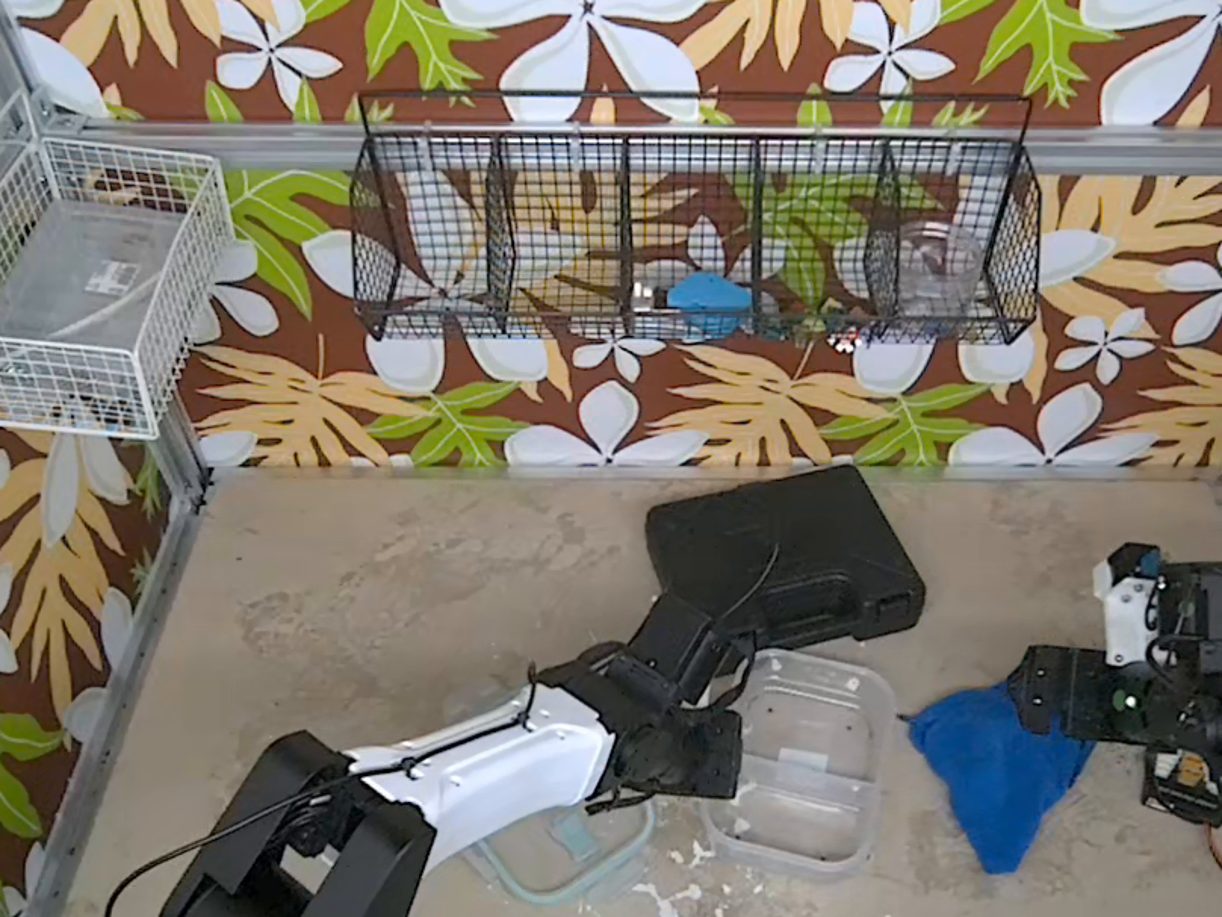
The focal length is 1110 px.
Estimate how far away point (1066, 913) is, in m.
0.925
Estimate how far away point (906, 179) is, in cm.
95.8
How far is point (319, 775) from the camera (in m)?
0.514
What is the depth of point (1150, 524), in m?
1.229
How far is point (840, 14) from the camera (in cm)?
87.4
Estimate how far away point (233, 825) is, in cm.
51.3
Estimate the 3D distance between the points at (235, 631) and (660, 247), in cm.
55.8
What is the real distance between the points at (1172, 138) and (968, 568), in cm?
43.3
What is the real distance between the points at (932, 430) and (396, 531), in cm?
59.6
